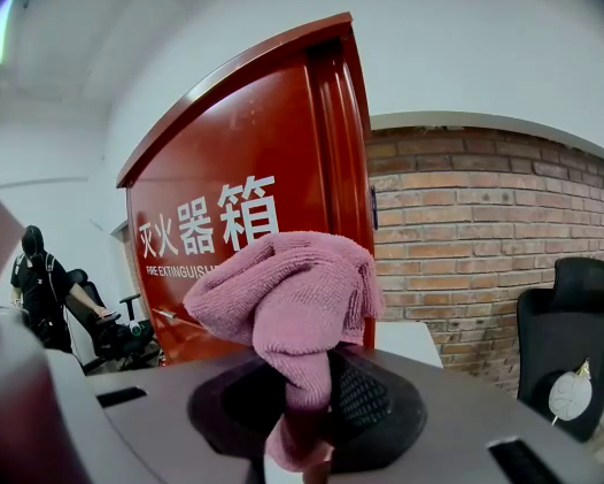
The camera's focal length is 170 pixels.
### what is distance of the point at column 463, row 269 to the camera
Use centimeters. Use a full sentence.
The estimated depth of the point at column 463, row 269 from the camera is 45.5cm.

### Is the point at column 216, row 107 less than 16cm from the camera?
yes

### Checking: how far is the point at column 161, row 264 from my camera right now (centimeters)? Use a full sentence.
Measured from the camera, the point at column 161, row 264 is 17.0cm away.

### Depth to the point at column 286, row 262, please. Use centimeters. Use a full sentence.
The estimated depth of the point at column 286, row 262 from the camera is 7.7cm.

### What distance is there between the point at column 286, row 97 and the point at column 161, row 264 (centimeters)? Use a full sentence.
The real-world distance between the point at column 286, row 97 and the point at column 161, row 264 is approximately 20.4cm.

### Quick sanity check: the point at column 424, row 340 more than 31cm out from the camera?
yes

